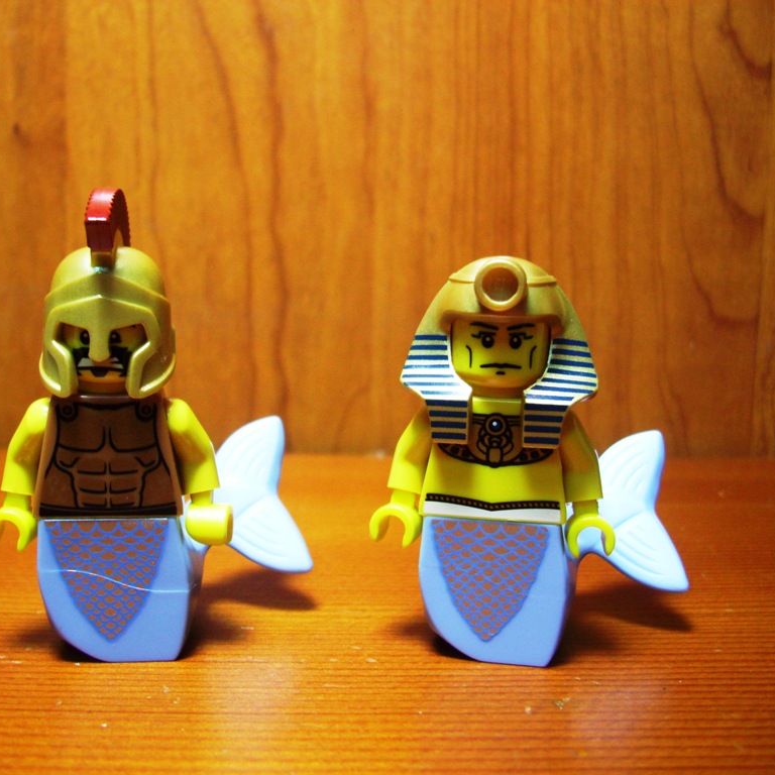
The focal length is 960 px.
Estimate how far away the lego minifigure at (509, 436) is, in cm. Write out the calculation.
Edge pixels: (461, 268), (681, 591)
Physical span ≈ 4.4 cm
Span in the image = √((681 - 461)² + (591 - 268)²) = 391 px
Distance from the camera = focal length · physical span / span in the image = 960 · 4.4 / 391 = 10.8 cm
